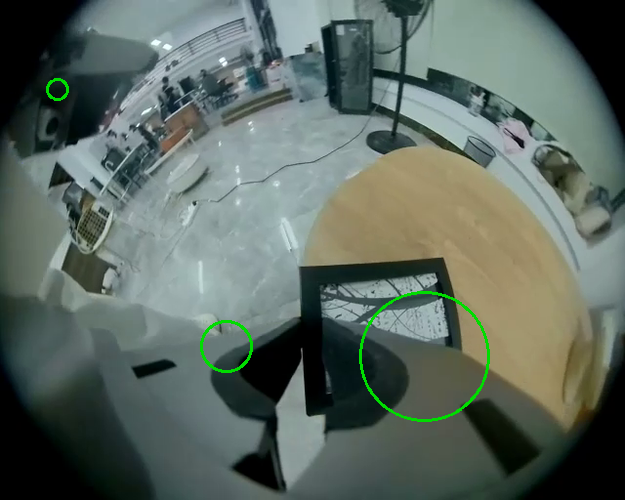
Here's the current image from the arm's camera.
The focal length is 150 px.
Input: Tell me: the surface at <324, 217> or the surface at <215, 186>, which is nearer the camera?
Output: the surface at <324, 217>
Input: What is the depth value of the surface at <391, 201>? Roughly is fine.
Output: approx. 7 inches
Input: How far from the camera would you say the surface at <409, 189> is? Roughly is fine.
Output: approx. 7 inches
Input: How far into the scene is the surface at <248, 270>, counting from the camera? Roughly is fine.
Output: approx. 27 inches
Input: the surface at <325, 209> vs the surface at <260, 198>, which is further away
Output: the surface at <260, 198>
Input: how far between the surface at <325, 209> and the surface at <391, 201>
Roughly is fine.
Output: approx. 4 inches
